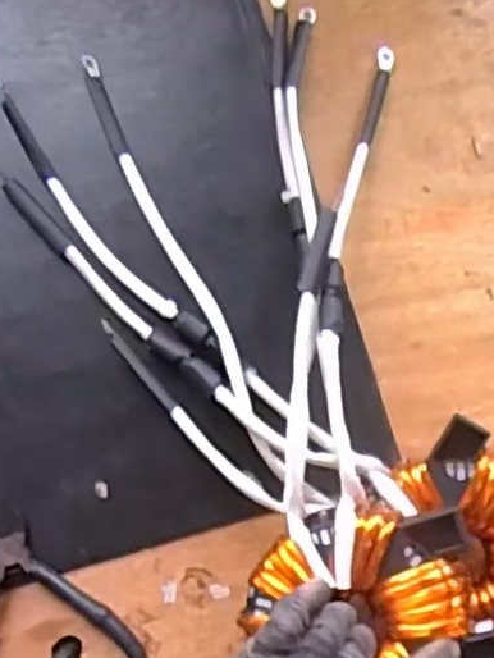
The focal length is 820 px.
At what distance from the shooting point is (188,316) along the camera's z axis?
57.0 cm

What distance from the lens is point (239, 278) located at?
1.906ft

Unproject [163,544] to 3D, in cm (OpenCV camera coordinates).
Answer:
(-5.8, 15.0, 56.4)

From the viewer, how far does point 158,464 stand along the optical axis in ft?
1.886

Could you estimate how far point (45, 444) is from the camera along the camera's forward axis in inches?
22.40

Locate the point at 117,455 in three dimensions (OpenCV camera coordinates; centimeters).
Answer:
(-8.9, 8.7, 56.9)

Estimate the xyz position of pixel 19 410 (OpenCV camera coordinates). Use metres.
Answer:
(-0.155, 0.057, 0.573)

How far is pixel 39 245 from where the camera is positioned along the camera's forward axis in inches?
23.05

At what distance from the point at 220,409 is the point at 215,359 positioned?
0.116ft

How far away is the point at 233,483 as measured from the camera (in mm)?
517

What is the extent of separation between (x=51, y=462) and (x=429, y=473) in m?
0.255

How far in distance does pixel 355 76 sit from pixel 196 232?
0.534ft

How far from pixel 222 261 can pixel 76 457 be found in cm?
16.9

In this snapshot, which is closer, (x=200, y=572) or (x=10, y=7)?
(x=200, y=572)

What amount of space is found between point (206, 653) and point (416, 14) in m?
0.481

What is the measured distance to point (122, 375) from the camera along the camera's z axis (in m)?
0.578

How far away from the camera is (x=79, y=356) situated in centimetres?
57.7

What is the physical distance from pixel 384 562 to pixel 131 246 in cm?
27.8

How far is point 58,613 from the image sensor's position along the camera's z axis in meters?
0.550
